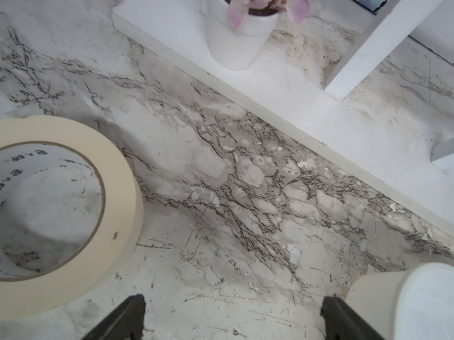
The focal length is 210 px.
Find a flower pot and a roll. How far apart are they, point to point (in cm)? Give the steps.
Flower pot: pixel (235, 45), depth ≈ 18.7 cm
Roll: pixel (9, 286), depth ≈ 11.6 cm
Offset in the image plane ≈ 21.2 cm
Depth offset = 18.7 − 11.6 = 7.1 cm
Straight-line distance = √(offset in the image plane² + depth offset²) = √(21.2² + 7.1²) = 22.4 cm
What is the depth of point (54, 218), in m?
0.159
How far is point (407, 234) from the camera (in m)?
0.238
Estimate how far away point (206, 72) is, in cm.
21.0
